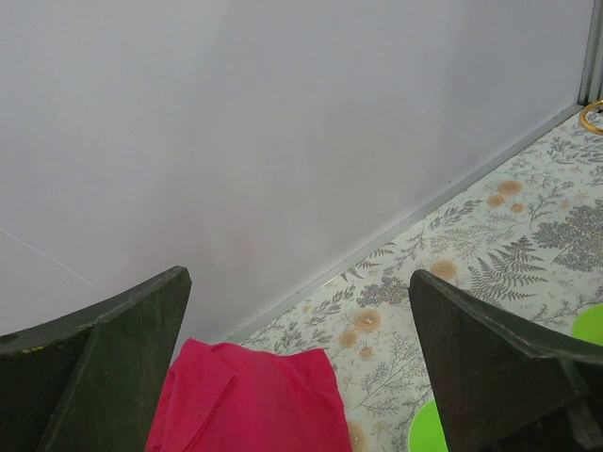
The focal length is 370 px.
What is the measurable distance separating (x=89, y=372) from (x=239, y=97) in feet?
1.387

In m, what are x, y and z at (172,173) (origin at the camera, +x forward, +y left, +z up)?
(0.463, 0.166, 0.073)

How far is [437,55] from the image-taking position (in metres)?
0.553

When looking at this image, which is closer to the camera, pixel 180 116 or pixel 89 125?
pixel 89 125

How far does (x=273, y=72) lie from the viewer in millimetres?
457

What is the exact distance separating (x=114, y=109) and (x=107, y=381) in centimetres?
38.8

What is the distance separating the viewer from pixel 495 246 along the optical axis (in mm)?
580

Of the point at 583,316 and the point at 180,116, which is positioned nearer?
the point at 583,316

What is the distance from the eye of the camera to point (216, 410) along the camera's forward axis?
42.1cm

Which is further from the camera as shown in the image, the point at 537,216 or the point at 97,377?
the point at 537,216

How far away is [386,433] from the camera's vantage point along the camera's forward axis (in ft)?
1.469

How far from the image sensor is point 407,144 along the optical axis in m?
0.617

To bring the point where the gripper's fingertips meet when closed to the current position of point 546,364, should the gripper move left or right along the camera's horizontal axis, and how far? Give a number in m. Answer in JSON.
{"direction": "right", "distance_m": 0.048}

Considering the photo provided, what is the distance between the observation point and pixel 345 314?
59.0cm

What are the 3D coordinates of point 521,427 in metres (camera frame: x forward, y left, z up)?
(0.074, -0.045, -0.040)

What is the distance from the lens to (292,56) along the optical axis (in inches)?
18.00

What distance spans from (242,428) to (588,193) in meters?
0.626

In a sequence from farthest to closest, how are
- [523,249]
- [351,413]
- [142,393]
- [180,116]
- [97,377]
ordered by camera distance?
[523,249] > [351,413] > [180,116] > [142,393] > [97,377]

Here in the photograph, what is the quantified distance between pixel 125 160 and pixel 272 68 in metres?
0.211

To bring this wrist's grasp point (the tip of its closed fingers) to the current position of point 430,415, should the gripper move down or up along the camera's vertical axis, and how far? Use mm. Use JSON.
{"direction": "down", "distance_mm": 135}

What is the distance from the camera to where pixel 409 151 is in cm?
62.7

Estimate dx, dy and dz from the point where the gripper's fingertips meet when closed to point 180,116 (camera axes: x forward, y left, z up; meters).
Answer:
(0.284, 0.143, 0.155)

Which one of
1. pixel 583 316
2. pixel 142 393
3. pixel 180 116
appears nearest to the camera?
pixel 142 393

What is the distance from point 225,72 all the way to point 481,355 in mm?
428

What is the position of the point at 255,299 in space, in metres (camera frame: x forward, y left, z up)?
(0.639, 0.084, -0.120)

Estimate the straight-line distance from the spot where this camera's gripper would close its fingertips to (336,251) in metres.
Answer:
0.523

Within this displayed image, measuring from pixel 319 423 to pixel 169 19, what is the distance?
1.645 feet
